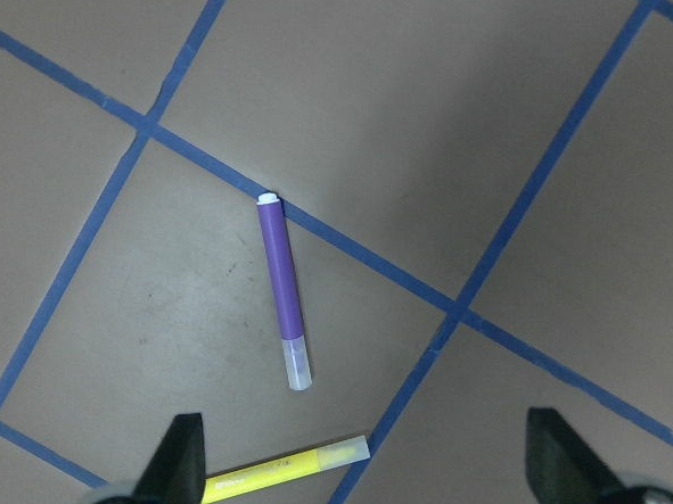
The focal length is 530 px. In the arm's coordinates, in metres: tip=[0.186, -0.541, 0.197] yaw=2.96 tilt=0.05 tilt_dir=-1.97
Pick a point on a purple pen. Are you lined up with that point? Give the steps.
Purple pen: pixel (273, 224)
Where the gripper would land: (338, 296)
Gap right in the picture ≈ -0.042 m
Gap up in the picture ≈ 0.050 m
Picture right, in the arm's axes = (cos(yaw), sin(yaw)) = (cos(2.96), sin(2.96)) = (-0.984, 0.181)
Picture up, in the arm's axes = (-sin(yaw), cos(yaw)) = (-0.181, -0.984)
Move = gap right × picture right + gap up × picture up = -0.042 × (-0.984, 0.181) + 0.050 × (-0.181, -0.984) = (0.032, -0.057) m
Target = tip + move = (0.186, -0.541) + (0.032, -0.057) = (0.218, -0.598) m
Length of the move = √(0.032² + (-0.057)²) = 0.065 m
Lined up (within 0.02 m)? 0.065 ≥ 0.02, so no
